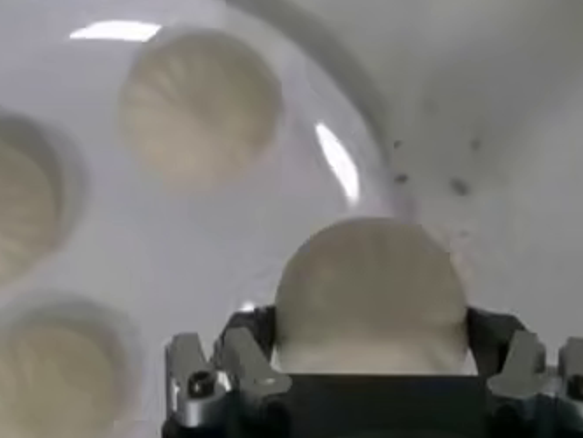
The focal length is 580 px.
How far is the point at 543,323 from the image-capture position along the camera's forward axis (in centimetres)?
39.1

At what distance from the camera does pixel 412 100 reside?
36.1cm

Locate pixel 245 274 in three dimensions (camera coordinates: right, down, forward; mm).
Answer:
(-26, 33, 356)

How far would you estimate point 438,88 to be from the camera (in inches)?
14.29

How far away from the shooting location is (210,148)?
13.47 inches

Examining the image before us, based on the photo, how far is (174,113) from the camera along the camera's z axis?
336 millimetres

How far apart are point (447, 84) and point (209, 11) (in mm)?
155

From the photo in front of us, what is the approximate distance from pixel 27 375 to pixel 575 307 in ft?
1.138

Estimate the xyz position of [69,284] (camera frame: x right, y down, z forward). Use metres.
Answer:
(-0.124, 0.036, 0.342)

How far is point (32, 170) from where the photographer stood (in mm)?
328

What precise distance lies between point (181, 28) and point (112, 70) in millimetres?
44

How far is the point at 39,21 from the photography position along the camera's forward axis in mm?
310

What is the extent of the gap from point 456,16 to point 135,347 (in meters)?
0.283

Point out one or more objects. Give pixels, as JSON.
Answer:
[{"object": "held baozi", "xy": [368, 293]}]

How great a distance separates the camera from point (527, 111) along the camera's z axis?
0.374 m

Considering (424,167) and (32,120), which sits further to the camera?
(424,167)

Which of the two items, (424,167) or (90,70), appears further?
(424,167)
